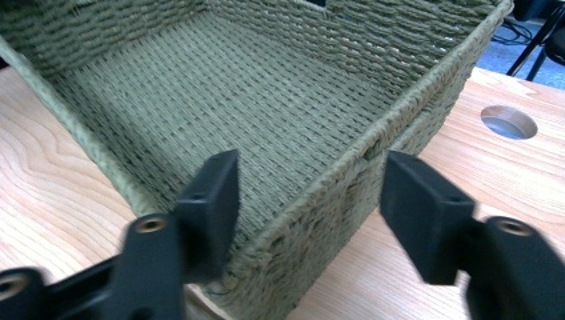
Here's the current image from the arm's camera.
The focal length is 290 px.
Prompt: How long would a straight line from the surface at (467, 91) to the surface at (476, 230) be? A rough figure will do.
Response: 12 in

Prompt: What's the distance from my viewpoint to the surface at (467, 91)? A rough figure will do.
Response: 12 in

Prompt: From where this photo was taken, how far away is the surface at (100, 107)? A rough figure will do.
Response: 12 in

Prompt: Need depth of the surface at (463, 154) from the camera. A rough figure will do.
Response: 10 in

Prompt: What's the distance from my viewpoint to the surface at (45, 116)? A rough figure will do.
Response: 12 in

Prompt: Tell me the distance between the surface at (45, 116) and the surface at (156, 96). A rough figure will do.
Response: 5 in

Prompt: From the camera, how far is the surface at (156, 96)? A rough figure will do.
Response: 12 in

